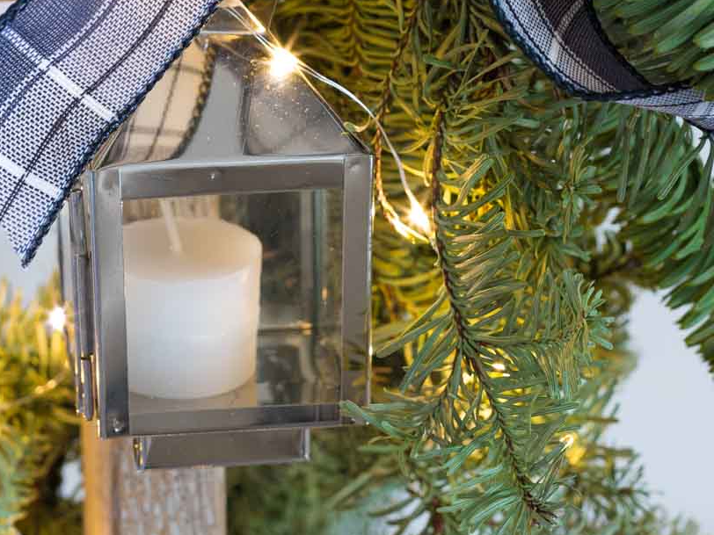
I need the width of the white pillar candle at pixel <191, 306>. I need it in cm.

~3.9 cm.

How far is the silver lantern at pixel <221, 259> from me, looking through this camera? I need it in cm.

~53.6 cm.

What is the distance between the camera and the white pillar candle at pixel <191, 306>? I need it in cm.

~52.7 cm.

